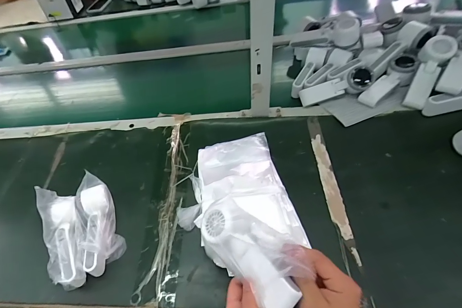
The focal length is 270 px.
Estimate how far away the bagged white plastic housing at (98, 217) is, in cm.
50.6
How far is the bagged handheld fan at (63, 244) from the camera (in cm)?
48.1
